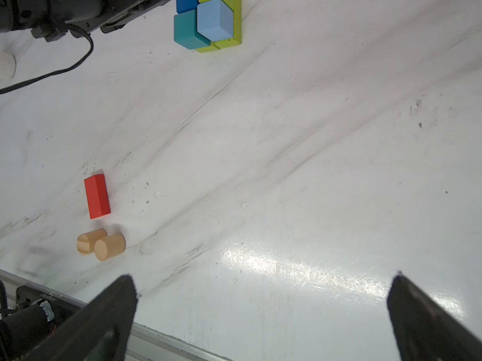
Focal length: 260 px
Where the light-blue cube near (213, 11) currently is, that's where the teal cube near (188, 37) should go; what's the move in the camera's left/right, up/down and forward/back directions? No need to be exact.
3 cm to the right; 2 cm up; 2 cm back.
In the camera view, which horizontal direction from the gripper is the blue cube near (188, 2) in?
Left.
If the gripper has to get away from the blue cube near (188, 2), which way should it move vertically in the image, down or up?
Down.
